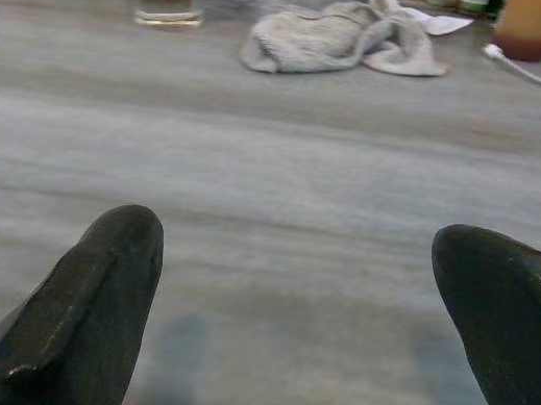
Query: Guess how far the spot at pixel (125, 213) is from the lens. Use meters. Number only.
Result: 0.094
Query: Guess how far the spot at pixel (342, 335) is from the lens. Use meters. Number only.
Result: 0.130
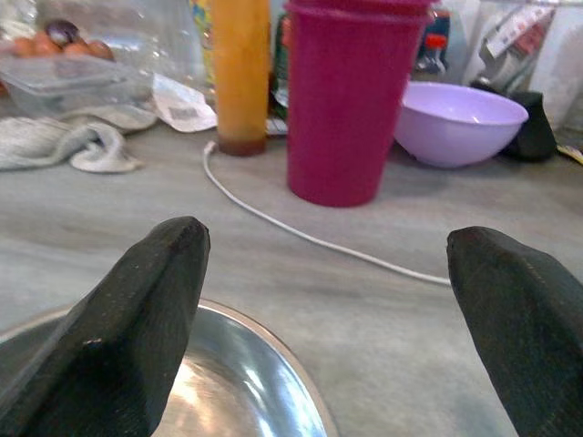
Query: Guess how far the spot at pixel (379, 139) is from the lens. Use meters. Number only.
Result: 0.287
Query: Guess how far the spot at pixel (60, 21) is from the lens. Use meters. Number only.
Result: 0.515
